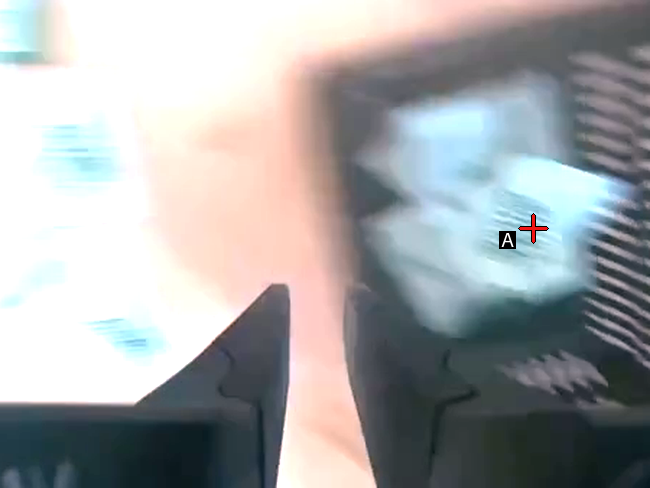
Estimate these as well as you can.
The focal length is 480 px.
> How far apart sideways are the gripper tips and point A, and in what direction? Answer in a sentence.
I need to move sideways to line up with point A, and the move is 0.099 meters right.
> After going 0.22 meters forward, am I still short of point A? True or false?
False
